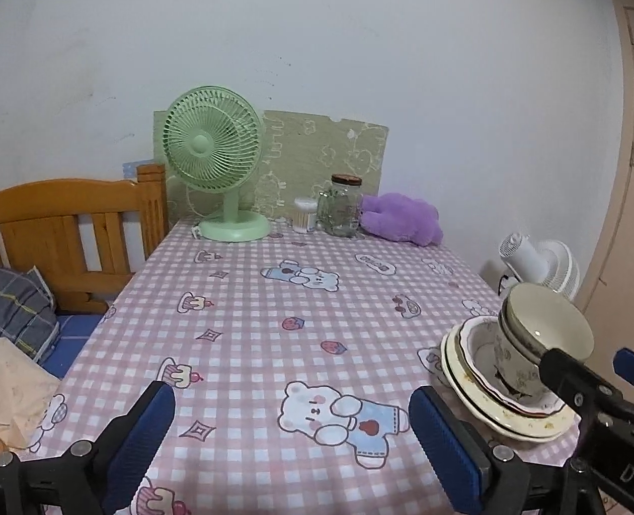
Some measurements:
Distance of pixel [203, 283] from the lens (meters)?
Close to 0.473 m.
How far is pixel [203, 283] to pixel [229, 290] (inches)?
Looks like 2.0 in.
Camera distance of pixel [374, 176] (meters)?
I'd say 0.802 m.
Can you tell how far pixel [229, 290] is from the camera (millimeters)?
Somewhere near 464 mm.
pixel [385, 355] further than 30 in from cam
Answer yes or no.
No
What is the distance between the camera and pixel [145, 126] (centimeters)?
Around 66.1 cm.
